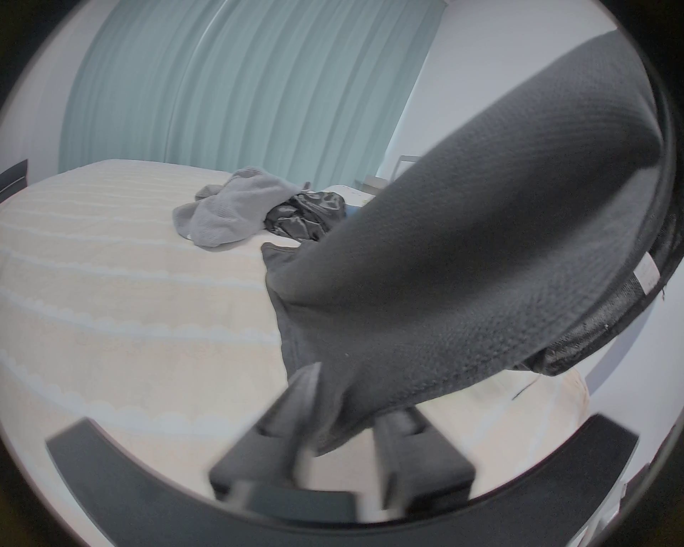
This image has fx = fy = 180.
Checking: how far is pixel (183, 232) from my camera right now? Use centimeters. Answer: 23.1 cm
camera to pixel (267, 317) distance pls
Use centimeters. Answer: 17.7 cm
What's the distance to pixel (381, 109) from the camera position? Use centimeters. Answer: 117.2 cm
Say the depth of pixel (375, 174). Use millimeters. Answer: 1506 mm
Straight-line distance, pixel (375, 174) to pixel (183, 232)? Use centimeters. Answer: 161.5 cm
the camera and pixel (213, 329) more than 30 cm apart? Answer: Nope
